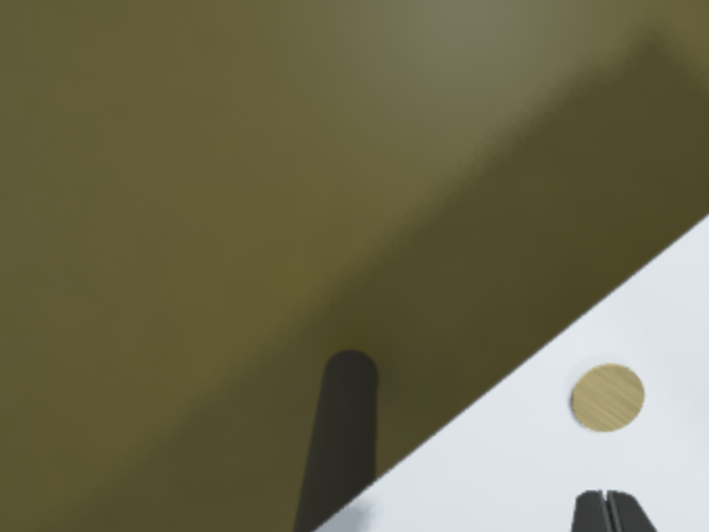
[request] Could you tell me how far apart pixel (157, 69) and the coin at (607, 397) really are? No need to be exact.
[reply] Approx. 40in
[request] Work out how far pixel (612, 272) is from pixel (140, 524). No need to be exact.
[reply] Approx. 36in
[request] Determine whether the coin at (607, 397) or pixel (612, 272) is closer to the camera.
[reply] The coin at (607, 397)
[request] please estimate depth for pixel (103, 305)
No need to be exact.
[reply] Approx. 49in
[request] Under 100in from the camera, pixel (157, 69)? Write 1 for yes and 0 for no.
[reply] 1
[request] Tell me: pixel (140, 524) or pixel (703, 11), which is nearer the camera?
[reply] Pixel (703, 11)
